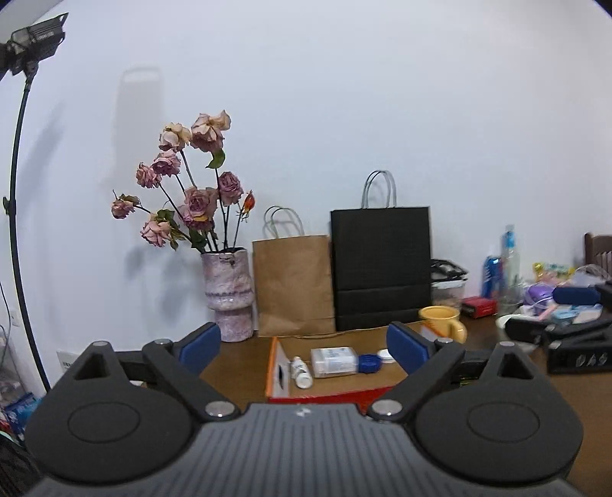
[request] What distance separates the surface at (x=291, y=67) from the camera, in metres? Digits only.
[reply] 0.737
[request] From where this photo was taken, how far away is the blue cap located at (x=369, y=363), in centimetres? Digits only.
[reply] 52.0
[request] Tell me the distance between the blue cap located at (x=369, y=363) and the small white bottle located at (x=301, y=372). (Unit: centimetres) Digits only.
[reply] 13.5
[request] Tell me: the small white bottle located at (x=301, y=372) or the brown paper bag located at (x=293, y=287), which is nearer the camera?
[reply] small white bottle
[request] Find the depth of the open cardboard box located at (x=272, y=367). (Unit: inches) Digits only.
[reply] 17.3
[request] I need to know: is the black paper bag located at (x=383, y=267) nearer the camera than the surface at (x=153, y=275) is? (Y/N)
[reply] Y.
